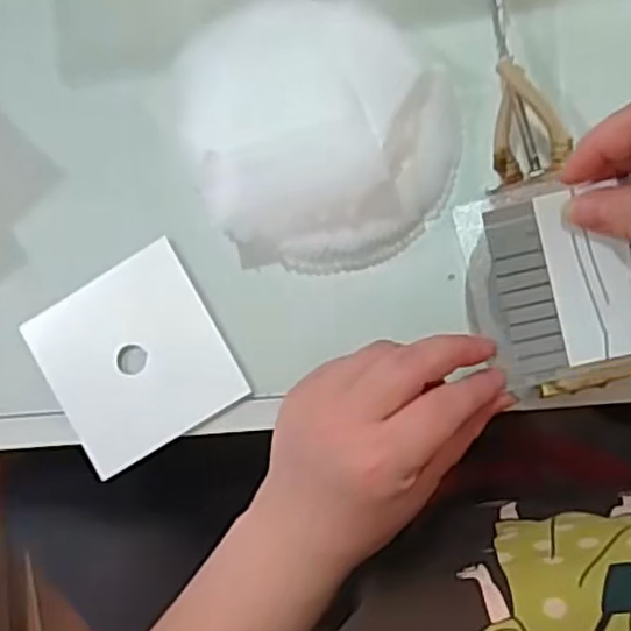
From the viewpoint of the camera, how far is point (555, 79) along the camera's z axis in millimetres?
412

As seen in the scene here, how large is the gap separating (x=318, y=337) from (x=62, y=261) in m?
0.151

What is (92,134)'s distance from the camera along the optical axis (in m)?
0.460

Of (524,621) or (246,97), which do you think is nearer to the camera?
(524,621)

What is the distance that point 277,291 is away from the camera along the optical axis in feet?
1.420

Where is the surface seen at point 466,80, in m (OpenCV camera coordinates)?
(0.078, -0.120, 0.411)

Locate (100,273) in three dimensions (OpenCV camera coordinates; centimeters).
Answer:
(-11.8, -2.3, 45.1)

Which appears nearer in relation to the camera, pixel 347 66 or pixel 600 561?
pixel 600 561

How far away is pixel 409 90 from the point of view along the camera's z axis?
393 millimetres

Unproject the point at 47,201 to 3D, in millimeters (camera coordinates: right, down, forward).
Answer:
(-150, -63, 460)

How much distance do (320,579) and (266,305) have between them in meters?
0.152

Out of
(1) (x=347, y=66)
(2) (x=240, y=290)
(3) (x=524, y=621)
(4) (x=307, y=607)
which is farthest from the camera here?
(2) (x=240, y=290)

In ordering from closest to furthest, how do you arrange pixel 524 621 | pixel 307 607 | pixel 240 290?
pixel 524 621 < pixel 307 607 < pixel 240 290

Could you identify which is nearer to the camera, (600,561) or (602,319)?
(600,561)

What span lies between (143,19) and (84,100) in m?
0.057

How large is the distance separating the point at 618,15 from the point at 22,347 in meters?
0.366

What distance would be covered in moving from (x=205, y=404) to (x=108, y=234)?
4.30 inches

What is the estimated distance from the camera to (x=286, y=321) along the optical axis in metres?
0.429

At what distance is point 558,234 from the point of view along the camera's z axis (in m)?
0.349

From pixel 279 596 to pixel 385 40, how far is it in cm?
26.8

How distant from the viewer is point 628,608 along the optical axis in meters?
0.271

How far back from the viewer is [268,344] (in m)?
0.429

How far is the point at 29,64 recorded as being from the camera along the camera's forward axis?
470 millimetres
